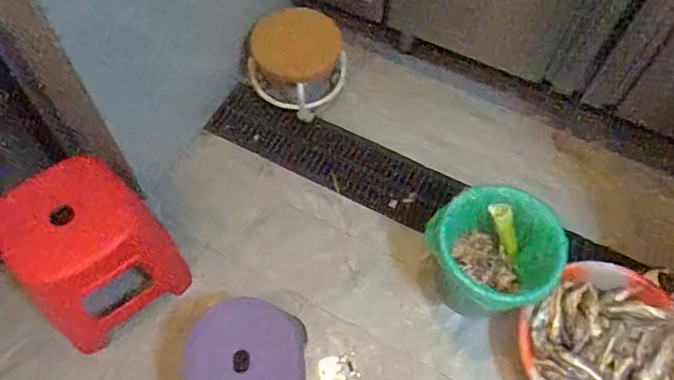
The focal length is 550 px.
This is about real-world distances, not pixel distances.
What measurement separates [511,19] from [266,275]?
1.113 metres

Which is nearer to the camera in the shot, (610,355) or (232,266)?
(610,355)

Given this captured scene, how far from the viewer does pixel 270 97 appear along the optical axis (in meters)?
1.669

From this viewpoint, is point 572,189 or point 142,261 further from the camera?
point 572,189

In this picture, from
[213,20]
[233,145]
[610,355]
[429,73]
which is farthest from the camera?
[429,73]

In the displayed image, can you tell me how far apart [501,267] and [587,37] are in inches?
32.58

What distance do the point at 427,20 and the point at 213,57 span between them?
2.282 ft

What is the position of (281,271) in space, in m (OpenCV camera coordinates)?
(-0.161, 0.234, 1.577)

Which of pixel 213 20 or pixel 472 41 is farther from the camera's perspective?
pixel 472 41

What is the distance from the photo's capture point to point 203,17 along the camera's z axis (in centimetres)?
145.6

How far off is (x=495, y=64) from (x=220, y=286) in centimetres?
113.6

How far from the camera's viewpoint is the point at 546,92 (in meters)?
1.809

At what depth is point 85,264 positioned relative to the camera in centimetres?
123.7

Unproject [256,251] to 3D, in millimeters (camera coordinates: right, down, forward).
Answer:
(-238, 180, 1614)

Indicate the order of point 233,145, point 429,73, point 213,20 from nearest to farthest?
point 213,20, point 233,145, point 429,73

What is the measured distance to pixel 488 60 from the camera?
1822 millimetres

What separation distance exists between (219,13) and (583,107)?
45.65 inches

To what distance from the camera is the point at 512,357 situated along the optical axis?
1334mm

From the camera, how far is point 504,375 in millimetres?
1307

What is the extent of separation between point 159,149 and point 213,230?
29.1 cm

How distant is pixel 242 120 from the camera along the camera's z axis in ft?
5.472

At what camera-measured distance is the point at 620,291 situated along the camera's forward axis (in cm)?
132.5

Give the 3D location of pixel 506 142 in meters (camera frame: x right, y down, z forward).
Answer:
(0.594, -0.166, 1.918)
